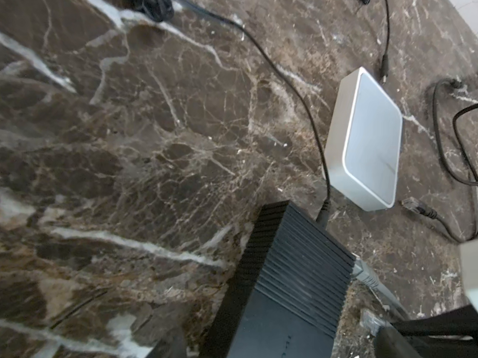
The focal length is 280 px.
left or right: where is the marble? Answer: left
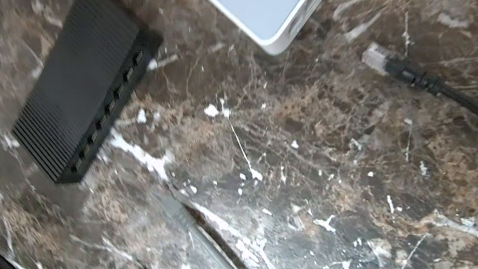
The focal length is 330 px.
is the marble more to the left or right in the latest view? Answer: right
